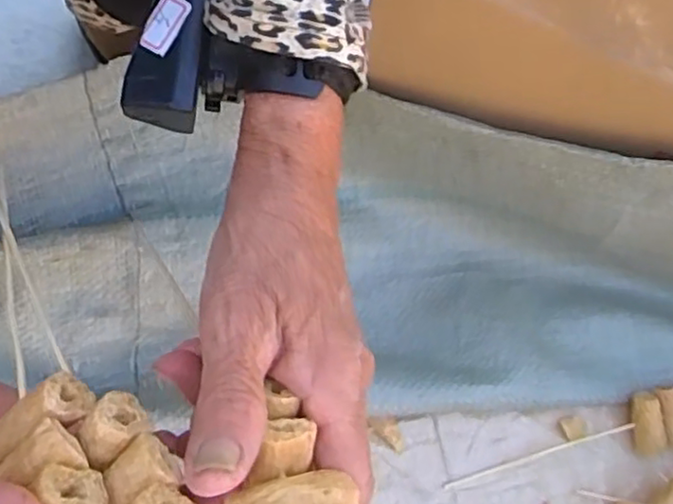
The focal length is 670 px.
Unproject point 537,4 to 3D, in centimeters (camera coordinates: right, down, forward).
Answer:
(8.5, -10.5, 28.0)

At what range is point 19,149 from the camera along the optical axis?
39.0 cm

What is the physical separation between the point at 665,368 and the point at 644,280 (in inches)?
2.44

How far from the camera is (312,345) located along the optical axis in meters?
0.225

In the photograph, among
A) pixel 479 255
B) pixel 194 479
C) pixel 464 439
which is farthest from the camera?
pixel 479 255

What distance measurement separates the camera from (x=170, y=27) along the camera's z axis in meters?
0.264

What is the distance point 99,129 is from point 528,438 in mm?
343

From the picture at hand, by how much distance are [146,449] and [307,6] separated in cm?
15.7

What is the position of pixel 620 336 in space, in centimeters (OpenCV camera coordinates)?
(20.1, 5.9, 47.1)

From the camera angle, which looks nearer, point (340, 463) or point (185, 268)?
point (340, 463)

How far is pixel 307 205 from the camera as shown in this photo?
0.241 metres

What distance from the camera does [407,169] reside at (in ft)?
1.449

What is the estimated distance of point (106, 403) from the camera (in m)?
0.208

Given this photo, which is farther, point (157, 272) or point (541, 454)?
point (541, 454)

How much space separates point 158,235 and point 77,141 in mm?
76

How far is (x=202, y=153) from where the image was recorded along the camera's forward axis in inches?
17.24

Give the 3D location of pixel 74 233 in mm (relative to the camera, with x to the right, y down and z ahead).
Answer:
(-148, -11, 379)

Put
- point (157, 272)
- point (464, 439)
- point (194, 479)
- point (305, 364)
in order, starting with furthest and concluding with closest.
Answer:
point (464, 439)
point (157, 272)
point (305, 364)
point (194, 479)

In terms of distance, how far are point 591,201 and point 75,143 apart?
307 millimetres

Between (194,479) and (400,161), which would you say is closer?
(194,479)

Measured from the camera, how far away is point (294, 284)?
22.7cm

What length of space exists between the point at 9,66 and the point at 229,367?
0.393 m

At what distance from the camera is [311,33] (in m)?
0.235
